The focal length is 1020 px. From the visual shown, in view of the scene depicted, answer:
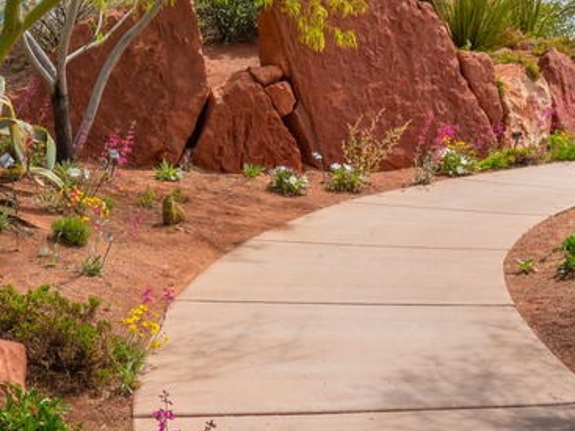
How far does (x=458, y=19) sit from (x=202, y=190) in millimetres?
6946

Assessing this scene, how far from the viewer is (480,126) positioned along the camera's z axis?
1368cm

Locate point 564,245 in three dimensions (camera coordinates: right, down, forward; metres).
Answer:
(2.09, 0.22, 7.99)

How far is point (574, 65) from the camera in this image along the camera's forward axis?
1761 cm

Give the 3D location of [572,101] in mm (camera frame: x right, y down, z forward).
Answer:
(4518, -1827, 16699)

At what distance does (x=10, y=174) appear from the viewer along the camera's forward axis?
8079mm

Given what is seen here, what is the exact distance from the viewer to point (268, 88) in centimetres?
1201

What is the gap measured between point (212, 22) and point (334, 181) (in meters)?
4.86

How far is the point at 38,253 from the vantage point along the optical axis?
287 inches

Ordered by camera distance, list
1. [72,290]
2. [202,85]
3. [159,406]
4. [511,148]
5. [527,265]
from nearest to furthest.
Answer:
[159,406] < [72,290] < [527,265] < [202,85] < [511,148]

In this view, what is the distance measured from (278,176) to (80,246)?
3676 mm

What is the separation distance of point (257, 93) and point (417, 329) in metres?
5.85

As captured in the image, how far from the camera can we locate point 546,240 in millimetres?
8996

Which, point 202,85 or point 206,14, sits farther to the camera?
point 206,14

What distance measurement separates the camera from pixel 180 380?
5428mm

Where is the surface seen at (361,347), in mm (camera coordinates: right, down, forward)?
(428, 771, 6089)

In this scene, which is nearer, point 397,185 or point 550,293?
point 550,293

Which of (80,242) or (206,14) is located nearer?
(80,242)

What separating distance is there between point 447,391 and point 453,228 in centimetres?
429

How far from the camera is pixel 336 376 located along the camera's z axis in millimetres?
5579

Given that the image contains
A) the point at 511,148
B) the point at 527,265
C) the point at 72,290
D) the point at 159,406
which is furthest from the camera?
the point at 511,148

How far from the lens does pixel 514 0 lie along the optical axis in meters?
17.7

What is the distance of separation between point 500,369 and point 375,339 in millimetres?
776
